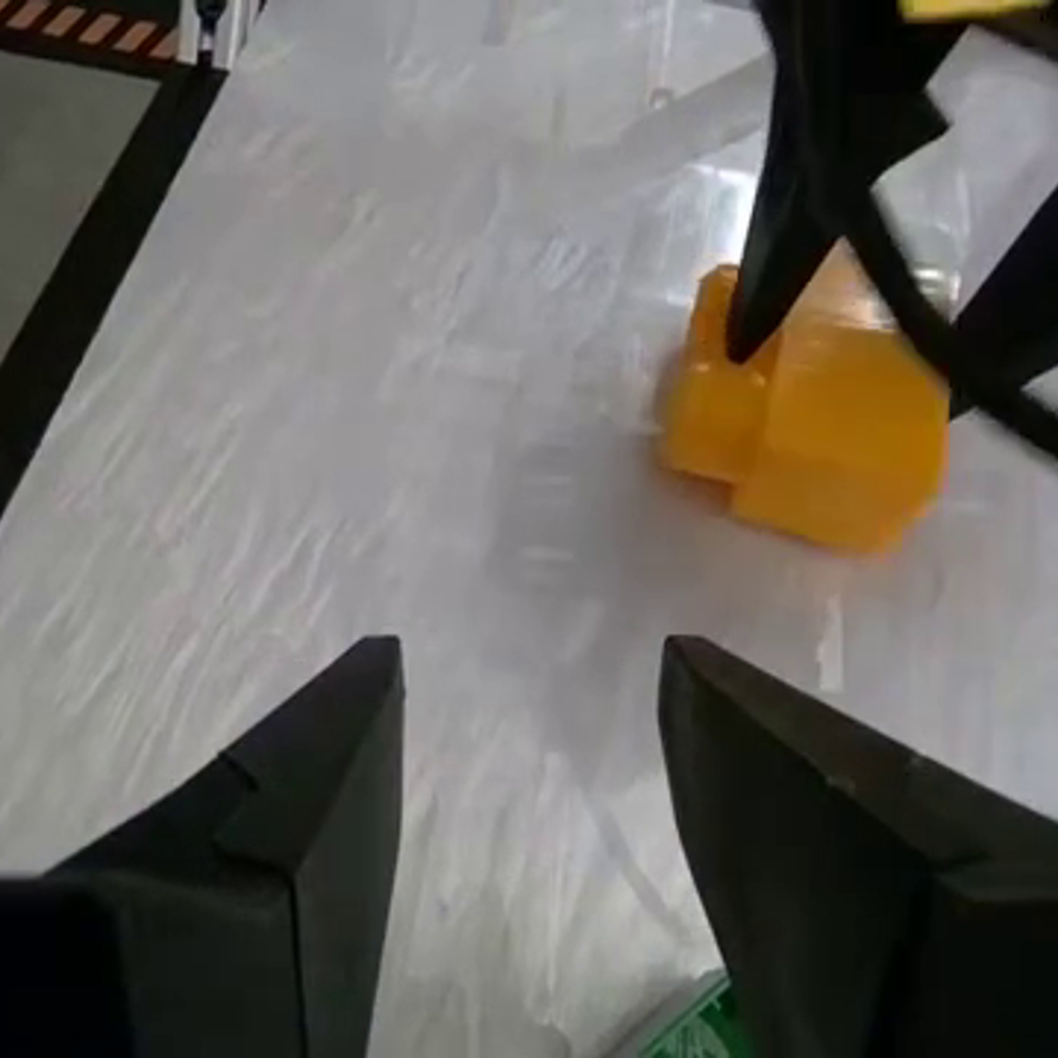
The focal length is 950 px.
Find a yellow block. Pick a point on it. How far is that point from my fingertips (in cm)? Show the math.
Where the fingertips would meet: pixel (529, 694), depth ~ 10.9 cm
Yellow block: pixel (806, 424), depth ~ 20.1 cm
Forward = object depth - fingertip depth = 20.1 - 10.9 = 9.2 cm
Right of the fingertips ~ 6.8 cm
Down from the fingertips ~ -4.1 cm
Total distance = sqrt(forward**2 + right**2 + down**2) = sqrt(9.2**2 + 6.8**2 + (-4.1)**2) = 12.2 cm
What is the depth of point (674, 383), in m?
0.237
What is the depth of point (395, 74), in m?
0.287
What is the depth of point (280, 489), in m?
0.215
